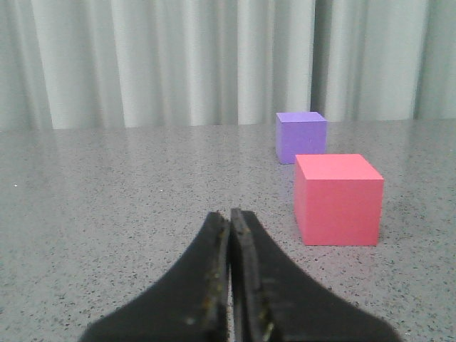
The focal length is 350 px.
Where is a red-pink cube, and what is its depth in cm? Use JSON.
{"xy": [338, 187], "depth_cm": 27.7}
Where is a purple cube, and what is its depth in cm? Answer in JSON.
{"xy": [301, 130], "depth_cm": 46.8}
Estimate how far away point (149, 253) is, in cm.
29.2
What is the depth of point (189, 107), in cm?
70.4
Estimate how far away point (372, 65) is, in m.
0.70
